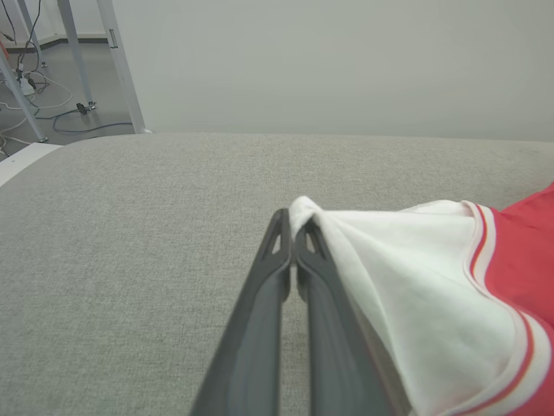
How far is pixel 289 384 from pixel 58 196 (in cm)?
29.6

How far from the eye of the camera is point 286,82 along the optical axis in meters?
0.581

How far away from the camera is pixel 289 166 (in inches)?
13.05

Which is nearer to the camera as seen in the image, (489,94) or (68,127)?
(489,94)

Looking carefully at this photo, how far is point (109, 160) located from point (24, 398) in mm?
266

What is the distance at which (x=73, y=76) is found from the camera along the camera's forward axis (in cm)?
177.0

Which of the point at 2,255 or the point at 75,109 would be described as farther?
the point at 75,109

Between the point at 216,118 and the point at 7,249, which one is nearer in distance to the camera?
the point at 7,249

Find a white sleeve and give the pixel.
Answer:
[403,271]

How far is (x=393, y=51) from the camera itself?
530mm

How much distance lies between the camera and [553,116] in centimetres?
59.4

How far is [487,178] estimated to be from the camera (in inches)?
12.60

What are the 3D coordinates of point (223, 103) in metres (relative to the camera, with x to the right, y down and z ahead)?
(-0.119, -0.235, 0.619)

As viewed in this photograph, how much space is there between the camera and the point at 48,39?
87.35 inches

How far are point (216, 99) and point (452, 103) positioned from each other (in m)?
0.517

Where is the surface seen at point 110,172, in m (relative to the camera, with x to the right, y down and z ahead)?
(-0.195, -0.042, 0.327)

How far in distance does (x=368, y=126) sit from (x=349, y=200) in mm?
419

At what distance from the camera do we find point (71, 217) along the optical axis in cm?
26.8
